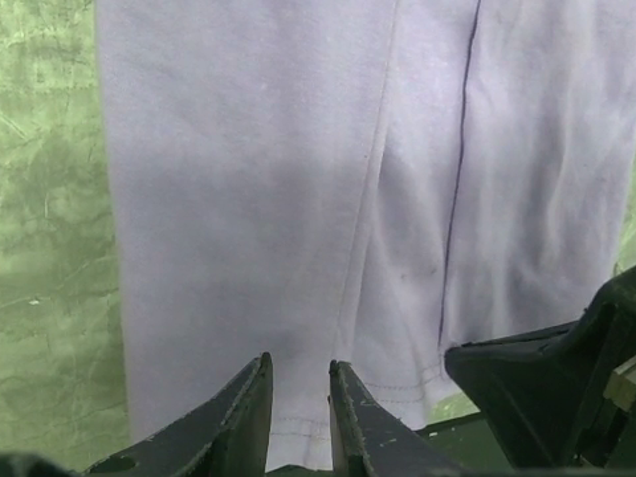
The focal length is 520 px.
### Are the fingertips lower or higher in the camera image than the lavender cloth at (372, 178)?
Lower

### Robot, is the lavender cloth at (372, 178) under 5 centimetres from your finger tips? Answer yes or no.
No

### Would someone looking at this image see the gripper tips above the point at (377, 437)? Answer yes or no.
Yes

